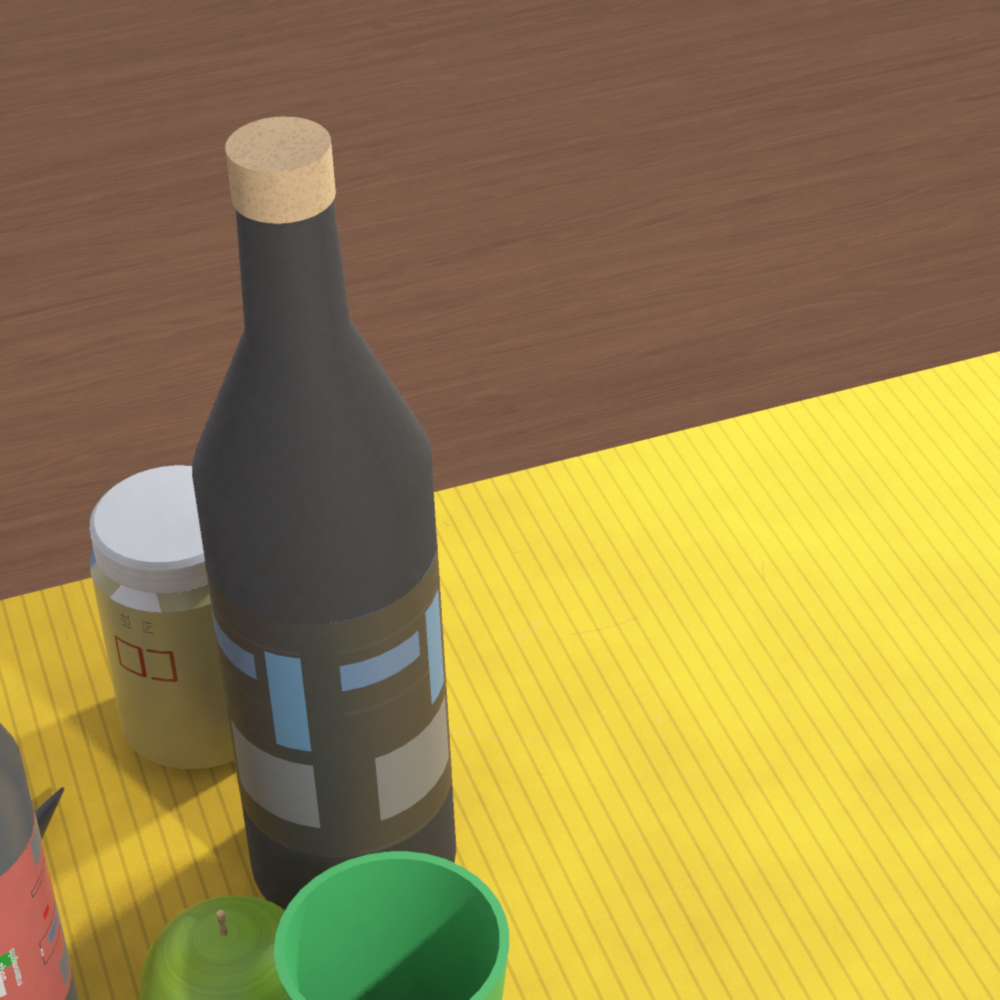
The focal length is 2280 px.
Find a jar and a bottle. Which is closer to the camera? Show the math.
Jar: at (159, 620), depth ~ 81.8 cm
Bottle: at (319, 547), depth ~ 69.6 cm
Depths: 69.6 < 81.8
Answer: bottle
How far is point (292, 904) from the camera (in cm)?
70.0
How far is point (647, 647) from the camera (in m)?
0.920
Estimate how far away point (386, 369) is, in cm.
215.1
